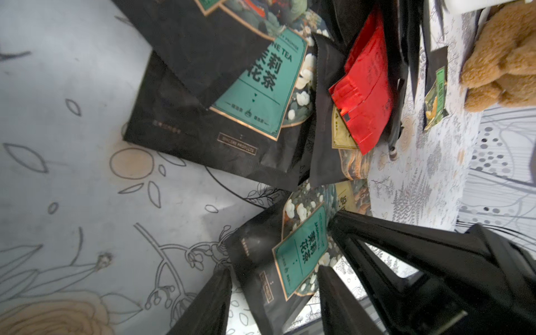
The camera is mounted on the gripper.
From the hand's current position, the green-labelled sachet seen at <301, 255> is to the right.
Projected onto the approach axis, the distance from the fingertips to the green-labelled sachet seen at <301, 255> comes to 1.9 cm.
